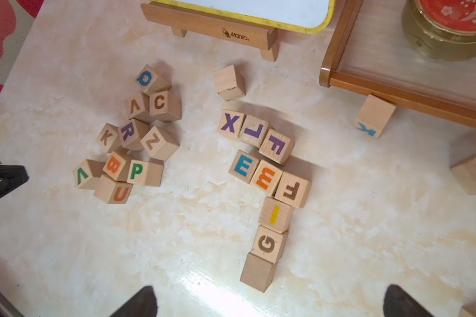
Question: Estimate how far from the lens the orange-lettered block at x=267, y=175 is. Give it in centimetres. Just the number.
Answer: 26

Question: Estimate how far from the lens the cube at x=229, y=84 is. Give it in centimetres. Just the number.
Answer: 30

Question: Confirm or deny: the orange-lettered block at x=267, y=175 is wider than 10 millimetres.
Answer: yes

